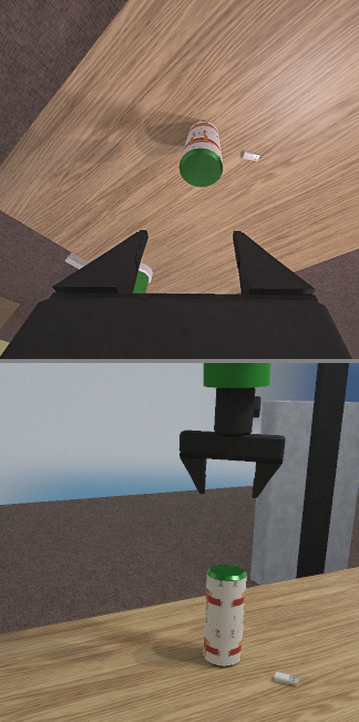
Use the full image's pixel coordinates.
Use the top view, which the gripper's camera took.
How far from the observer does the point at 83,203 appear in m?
0.459

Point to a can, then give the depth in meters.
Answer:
(202, 155), 0.211 meters

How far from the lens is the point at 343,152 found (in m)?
0.311

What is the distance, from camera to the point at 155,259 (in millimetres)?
538

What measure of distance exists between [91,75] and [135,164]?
0.528ft

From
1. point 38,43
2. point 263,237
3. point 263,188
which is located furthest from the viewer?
point 38,43

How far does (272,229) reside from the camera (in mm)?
428

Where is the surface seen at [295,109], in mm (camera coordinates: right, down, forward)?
(193, -115, 289)

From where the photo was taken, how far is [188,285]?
1.933 ft

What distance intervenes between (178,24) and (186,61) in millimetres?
44

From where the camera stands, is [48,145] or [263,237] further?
[263,237]

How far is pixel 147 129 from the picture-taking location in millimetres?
345

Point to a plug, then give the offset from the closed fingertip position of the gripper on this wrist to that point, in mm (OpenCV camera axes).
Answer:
(251,156), offset (124, -81, 197)

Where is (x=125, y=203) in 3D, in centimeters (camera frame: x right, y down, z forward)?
(-11.8, 5.4, 44.3)

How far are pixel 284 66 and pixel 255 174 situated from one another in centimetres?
18.6

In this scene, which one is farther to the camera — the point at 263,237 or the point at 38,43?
the point at 38,43

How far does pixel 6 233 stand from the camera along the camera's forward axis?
180.1cm

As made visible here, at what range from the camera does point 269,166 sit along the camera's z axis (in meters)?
0.346

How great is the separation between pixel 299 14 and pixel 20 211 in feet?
2.178
